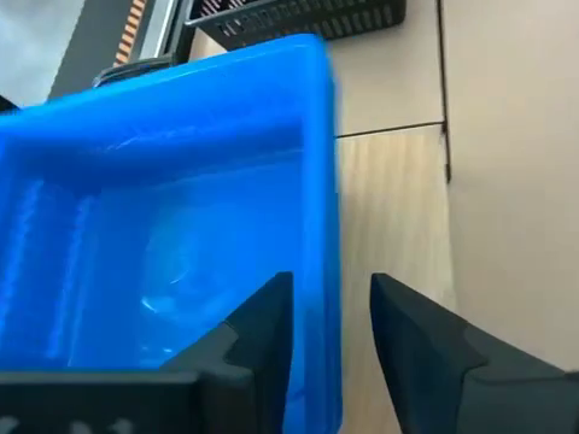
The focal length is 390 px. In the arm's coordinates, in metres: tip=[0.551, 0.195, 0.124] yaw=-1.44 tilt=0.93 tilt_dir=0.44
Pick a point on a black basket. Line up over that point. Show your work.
Black basket: pixel (241, 23)
Spot straight below the gripper: (403, 359)
Error right in the picture: about -0.080 m
Error up in the picture: about 0.246 m
Picture right, in the arm's axes = (cos(yaw), sin(yaw)) = (cos(-1.44), sin(-1.44)) = (0.130, -0.991)
Picture up, in the arm's axes = (-sin(yaw), cos(yaw)) = (0.991, 0.130)
Move = error right * picture right + error up * picture up = -0.080 * (0.130, -0.991) + 0.246 * (0.991, 0.130) = (0.233, 0.111) m
Target = tip + move = (0.551, 0.195) + (0.233, 0.111) = (0.784, 0.306) m
Distance to move = sqrt(0.233^2 + 0.111^2) = 0.258 m
Lined up before the move (within 0.02 m)? 0.258 >= 0.02, so no
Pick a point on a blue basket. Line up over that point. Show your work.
Blue basket: pixel (86, 242)
Spot straight below the gripper: (403, 359)
Error right in the picture: about -0.151 m
Error up in the picture: about 0.059 m
Picture right, in the arm's axes = (cos(yaw), sin(yaw)) = (cos(-1.44), sin(-1.44)) = (0.130, -0.991)
Picture up, in the arm's axes = (-sin(yaw), cos(yaw)) = (0.991, 0.130)
Move = error right * picture right + error up * picture up = -0.151 * (0.130, -0.991) + 0.059 * (0.991, 0.130) = (0.039, 0.157) m
Target = tip + move = (0.551, 0.195) + (0.039, 0.157) = (0.590, 0.352) m
Distance to move = sqrt(0.039^2 + 0.157^2) = 0.162 m
Lined up before the move (within 0.02 m)? 0.162 >= 0.02, so no
